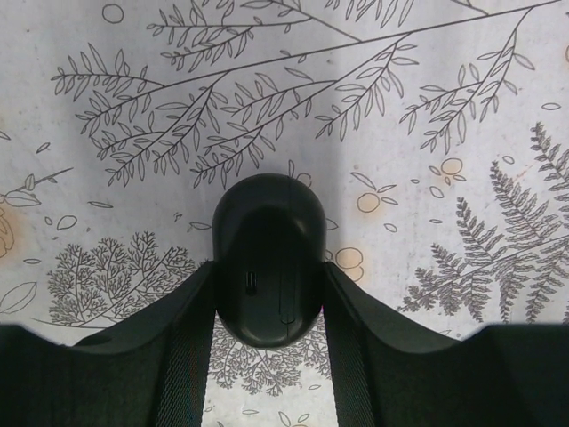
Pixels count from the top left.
Q1. From the camera's point of view, which is nearer: the spot at (325, 144) or the spot at (221, 406)?
A1. the spot at (325, 144)

Q2. Does the spot at (61, 93) or the spot at (303, 398) sit farther from the camera?
A2. the spot at (303, 398)

Q3. From the camera, how far is the spot at (205, 305) (centimetres)?
A3. 11.8 centimeters

Q4. If I'm looking through this camera, how far away is the spot at (204, 67) (centimetres)?
A4. 12.6 centimeters

Q5. Camera-to-spot at (11, 115) range (centimetres)?
A5. 12.5 centimeters

